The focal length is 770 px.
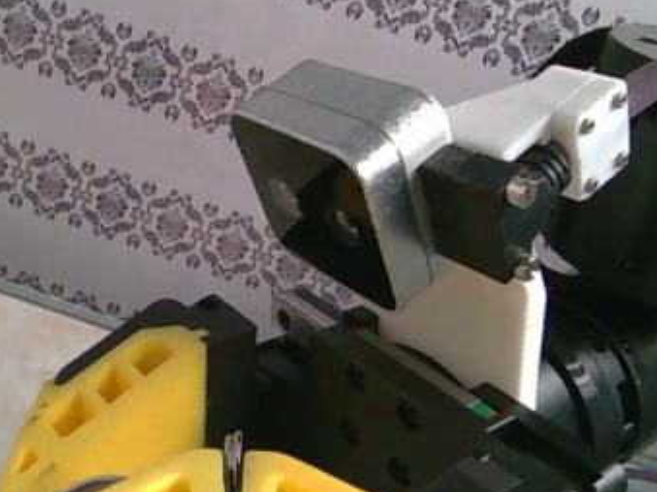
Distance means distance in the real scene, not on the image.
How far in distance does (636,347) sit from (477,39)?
46.2 cm

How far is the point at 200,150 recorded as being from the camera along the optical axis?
0.670 meters

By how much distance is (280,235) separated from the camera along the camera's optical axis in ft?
0.579

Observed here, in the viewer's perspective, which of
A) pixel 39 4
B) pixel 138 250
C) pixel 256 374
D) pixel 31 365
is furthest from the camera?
pixel 138 250

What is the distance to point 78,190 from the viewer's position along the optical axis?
68.7cm

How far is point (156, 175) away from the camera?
0.680 meters

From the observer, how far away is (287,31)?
628 mm

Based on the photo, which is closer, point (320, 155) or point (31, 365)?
point (320, 155)

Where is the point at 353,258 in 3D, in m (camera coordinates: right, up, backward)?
(0.005, -0.002, -0.156)

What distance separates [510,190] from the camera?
0.440ft

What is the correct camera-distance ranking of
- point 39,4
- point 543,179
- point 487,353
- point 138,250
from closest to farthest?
point 543,179 < point 487,353 < point 39,4 < point 138,250

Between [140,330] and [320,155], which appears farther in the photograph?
[140,330]

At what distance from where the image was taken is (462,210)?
14.1cm

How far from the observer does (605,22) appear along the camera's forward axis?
2.056 ft

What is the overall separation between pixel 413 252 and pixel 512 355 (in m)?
0.035

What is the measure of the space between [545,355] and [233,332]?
7.8 centimetres

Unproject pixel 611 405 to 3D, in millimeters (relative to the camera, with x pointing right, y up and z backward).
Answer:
(71, -40, -205)

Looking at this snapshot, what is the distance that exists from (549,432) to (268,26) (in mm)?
523

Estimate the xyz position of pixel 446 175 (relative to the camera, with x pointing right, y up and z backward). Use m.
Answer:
(0.020, 0.013, -0.138)

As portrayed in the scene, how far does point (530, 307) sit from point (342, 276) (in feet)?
0.125

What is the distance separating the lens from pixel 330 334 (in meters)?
0.185

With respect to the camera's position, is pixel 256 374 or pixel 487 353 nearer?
pixel 487 353

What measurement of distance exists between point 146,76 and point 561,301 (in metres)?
0.505
